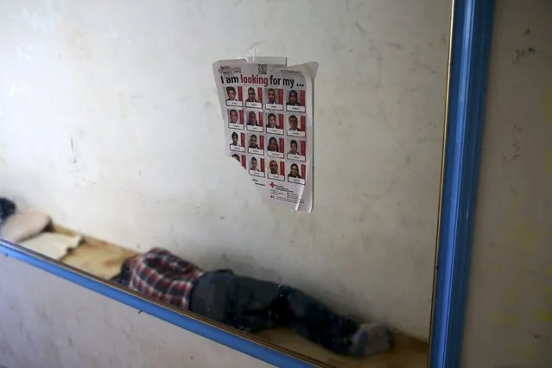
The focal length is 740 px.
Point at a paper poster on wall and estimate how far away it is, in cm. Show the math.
Position in the image: (269, 126)
Edge pixels: (250, 60), (295, 209)
Size in the image = sqrt((295 - 250)**2 + (209 - 60)**2) = 156 px
True size ~ 42.0 cm
Depth = focal length * true size / size in the image = 740 * 42.0 / 156 = 199.2 cm
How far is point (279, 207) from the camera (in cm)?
206.5
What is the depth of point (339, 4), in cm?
183.4
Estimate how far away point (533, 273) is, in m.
1.60
